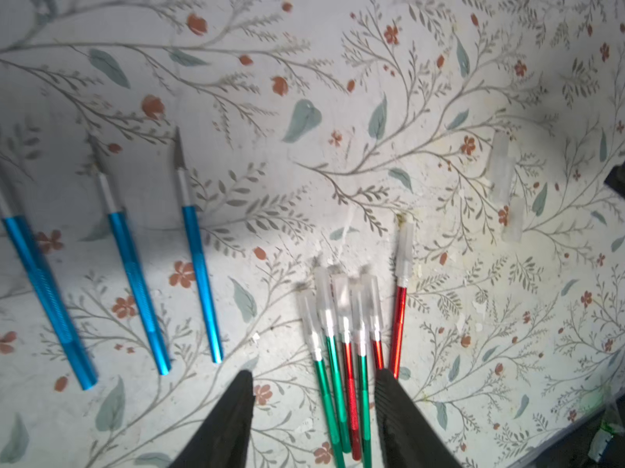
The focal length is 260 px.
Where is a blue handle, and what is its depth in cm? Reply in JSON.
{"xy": [19, 233], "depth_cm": 13.1}
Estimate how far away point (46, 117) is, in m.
0.136
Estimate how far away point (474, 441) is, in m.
0.257
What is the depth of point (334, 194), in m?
0.190
